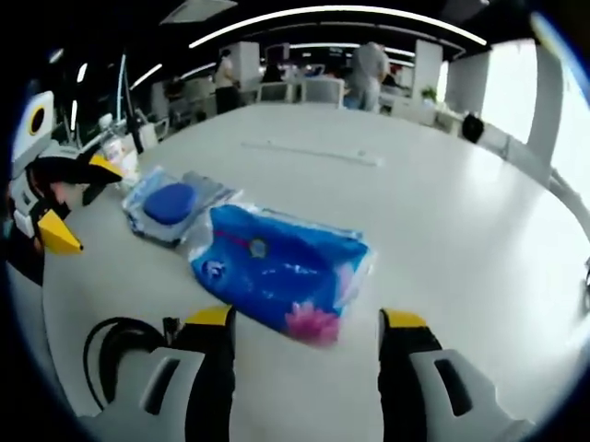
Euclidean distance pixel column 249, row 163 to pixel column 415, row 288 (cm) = 30.3
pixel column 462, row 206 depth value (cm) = 22.8
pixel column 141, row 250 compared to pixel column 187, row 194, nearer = pixel column 141, row 250
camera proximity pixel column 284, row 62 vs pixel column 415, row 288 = pixel column 415, row 288
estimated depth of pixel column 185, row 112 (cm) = 332.7
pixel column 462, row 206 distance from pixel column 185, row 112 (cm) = 496.6
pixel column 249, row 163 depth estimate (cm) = 31.6
